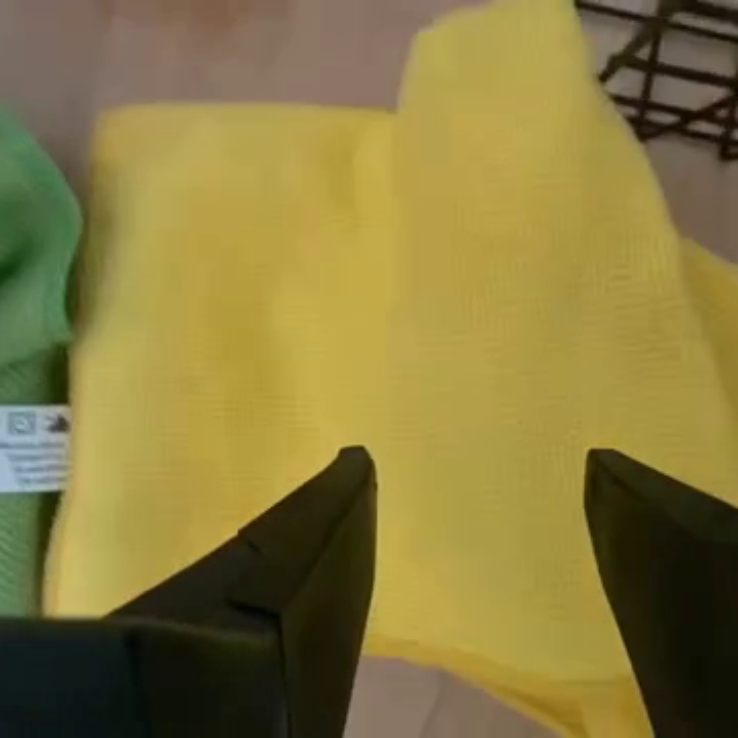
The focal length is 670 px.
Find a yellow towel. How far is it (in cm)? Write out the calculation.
Position in the image: (406, 283)
Edge pixels: (476, 681), (610, 104)
Span in pixels = √((610 - 476)² + (681 - 104)²) = 592 px
Physical span ≈ 13.2 cm
Distance from the camera = focal length · physical span / span in pixels = 670 · 13.2 / 592 = 14.9 cm
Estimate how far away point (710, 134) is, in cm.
18.8
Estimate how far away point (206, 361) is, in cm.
16.6
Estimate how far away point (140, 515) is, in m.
0.154
